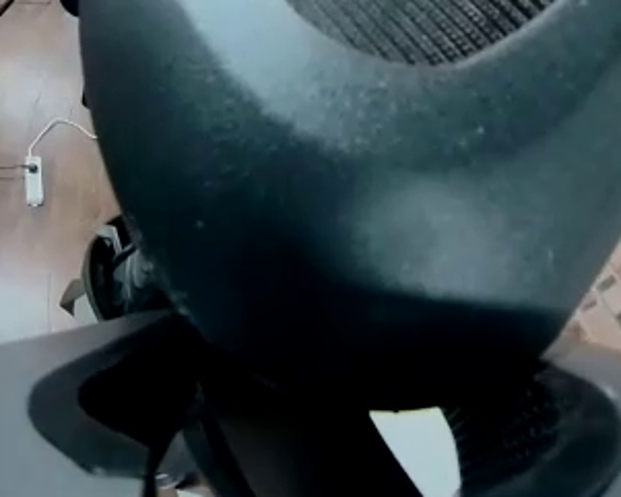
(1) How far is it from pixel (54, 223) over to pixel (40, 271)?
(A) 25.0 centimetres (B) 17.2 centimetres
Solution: B
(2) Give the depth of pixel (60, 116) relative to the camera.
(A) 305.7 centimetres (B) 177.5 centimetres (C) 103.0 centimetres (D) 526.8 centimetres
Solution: C
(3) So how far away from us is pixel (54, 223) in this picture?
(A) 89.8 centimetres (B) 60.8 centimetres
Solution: A
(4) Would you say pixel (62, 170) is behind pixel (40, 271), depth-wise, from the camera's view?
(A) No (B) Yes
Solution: B
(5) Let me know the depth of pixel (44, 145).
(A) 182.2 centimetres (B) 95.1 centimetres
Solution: B
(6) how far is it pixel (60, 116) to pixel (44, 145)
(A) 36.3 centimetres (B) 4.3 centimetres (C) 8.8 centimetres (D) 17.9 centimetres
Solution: D
